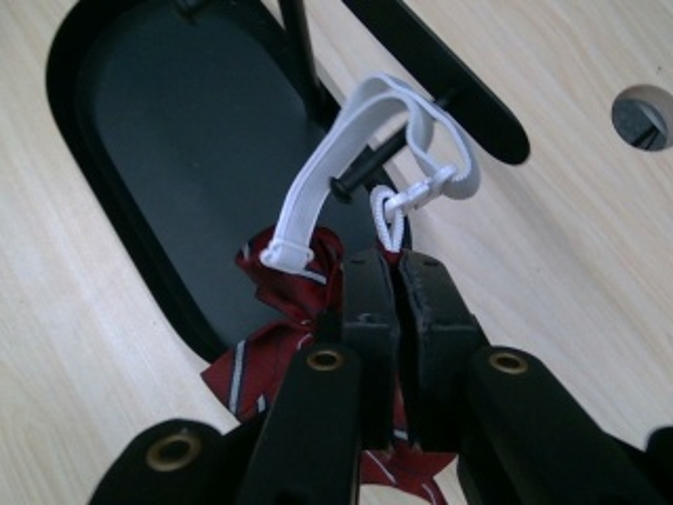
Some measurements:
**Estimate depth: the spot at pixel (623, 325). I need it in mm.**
278

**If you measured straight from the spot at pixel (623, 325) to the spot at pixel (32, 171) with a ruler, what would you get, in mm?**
402

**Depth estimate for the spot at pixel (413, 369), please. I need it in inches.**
3.2

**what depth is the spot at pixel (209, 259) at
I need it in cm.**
29.6

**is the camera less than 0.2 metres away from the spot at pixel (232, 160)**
no

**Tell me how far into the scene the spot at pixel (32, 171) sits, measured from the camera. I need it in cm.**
31.7

